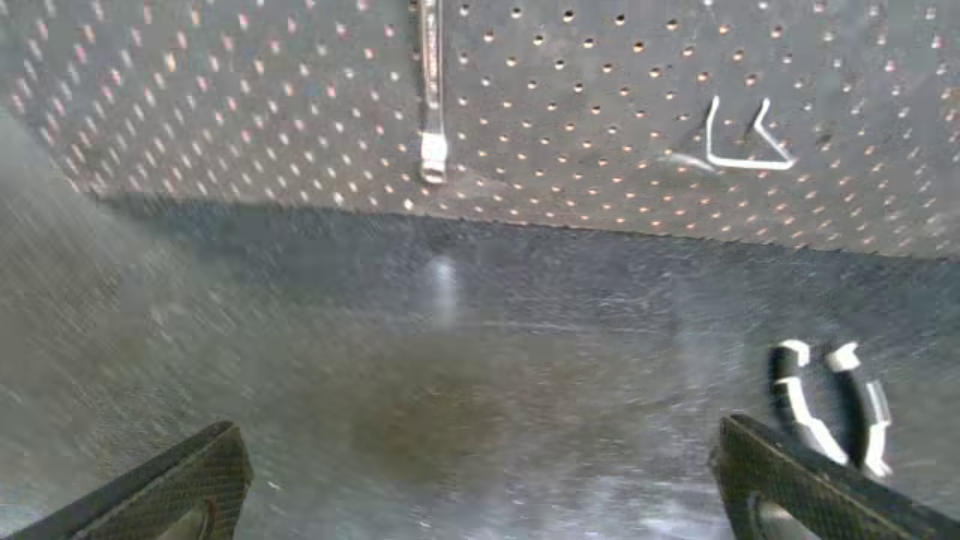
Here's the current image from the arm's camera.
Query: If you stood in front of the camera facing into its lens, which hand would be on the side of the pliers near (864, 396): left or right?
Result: left
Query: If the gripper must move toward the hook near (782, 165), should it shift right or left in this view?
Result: right
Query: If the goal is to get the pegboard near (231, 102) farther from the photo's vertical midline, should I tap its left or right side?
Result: right
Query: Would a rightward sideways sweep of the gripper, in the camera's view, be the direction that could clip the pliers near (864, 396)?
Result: yes
